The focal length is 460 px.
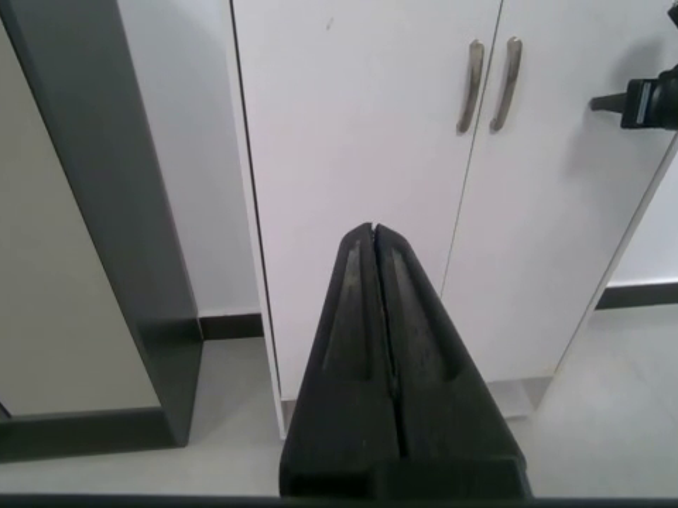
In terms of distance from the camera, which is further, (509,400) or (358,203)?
(509,400)

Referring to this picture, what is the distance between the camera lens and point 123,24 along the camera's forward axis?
1.875ft

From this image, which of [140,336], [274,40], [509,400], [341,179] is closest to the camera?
[274,40]

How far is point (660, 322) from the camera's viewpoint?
0.934 m

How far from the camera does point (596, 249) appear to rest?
569mm

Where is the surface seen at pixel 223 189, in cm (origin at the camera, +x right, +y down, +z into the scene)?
(-18.3, -10.2, 72.8)

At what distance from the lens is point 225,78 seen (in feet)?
2.044

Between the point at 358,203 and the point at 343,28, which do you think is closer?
the point at 343,28

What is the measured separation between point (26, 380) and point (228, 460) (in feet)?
1.036

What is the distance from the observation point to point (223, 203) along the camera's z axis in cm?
74.4

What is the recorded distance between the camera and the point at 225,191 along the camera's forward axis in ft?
2.394

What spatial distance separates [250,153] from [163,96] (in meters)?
0.277

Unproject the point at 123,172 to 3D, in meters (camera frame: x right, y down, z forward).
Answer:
(-0.261, -0.098, 0.552)

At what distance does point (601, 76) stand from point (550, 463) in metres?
0.601

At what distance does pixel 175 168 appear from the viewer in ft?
2.288

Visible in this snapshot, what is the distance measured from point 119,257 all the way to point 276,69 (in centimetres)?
28.9

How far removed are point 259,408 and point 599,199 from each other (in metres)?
0.616

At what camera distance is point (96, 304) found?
0.528m

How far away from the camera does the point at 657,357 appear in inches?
34.70

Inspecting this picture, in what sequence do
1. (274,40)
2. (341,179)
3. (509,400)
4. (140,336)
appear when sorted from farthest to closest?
1. (509,400)
2. (140,336)
3. (341,179)
4. (274,40)

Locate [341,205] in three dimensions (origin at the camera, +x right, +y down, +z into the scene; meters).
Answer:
(0.002, -0.051, 0.483)

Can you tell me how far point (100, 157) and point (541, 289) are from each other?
21.83 inches

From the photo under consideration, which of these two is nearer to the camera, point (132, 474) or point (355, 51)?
point (355, 51)
